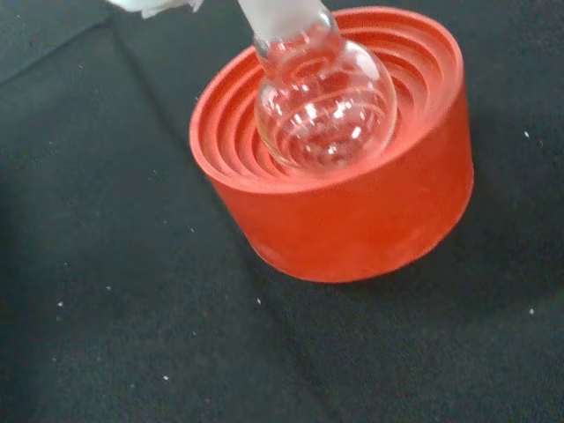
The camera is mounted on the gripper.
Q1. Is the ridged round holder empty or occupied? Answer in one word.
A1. Occupied

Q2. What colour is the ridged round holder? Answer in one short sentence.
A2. The holder is red.

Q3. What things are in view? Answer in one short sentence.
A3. A clear glass round-bottom flask, a red ridged holder, a black cloth and part of something white at the top edge.

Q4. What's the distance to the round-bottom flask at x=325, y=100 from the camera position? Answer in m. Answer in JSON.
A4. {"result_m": 0.177}

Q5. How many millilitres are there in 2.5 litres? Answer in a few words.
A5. 2500 millilitres

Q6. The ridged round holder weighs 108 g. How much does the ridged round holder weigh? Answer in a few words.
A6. 108 g

